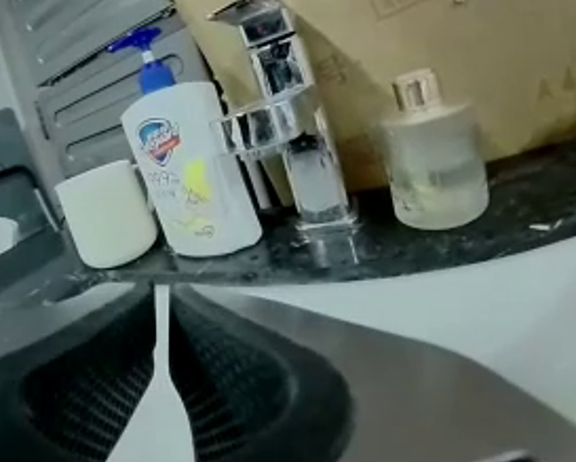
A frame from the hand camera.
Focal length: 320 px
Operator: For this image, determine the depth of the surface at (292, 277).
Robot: I'd estimate 25.0 cm.
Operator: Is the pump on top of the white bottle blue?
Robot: Yes, the pump on the white bottle is blue.
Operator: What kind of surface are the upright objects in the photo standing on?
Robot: A dark, speckled countertop
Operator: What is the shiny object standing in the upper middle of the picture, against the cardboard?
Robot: It is a chrome faucet.
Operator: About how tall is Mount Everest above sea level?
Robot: About 8,849 metres
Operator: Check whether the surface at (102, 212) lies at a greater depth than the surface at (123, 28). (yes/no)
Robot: no
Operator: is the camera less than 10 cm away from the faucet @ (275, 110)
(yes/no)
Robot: no
